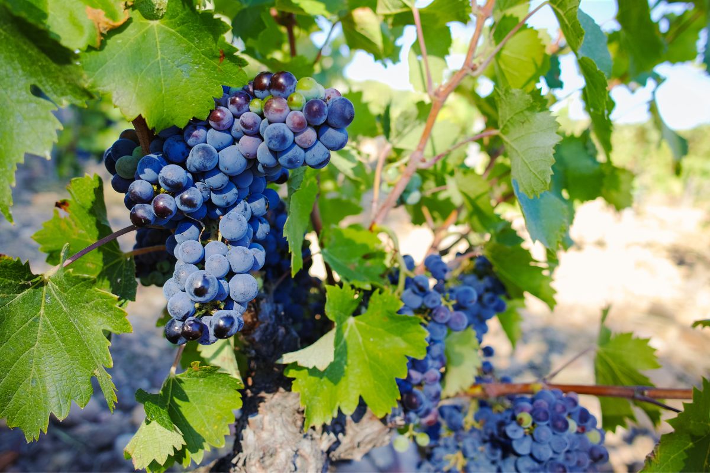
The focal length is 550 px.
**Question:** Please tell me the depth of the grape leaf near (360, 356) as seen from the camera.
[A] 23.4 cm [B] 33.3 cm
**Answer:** B

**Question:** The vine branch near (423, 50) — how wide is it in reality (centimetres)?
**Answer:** 0.3 cm

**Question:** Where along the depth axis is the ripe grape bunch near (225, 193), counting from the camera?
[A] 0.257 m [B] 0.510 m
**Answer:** A

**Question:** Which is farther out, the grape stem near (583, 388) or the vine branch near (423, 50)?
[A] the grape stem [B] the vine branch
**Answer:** A

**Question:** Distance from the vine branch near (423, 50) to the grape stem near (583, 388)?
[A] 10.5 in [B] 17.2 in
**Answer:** A

